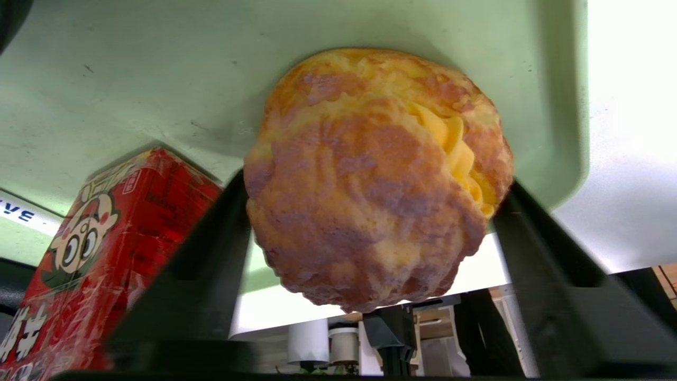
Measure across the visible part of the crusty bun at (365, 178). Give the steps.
True span ≈ 5.8 cm
Endpoints: (258, 137), (486, 226)
Span in the image = √((486 − 258)² + (226 − 137)²) = 245 px
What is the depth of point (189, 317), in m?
0.066
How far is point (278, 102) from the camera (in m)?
0.090
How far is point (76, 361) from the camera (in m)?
0.080
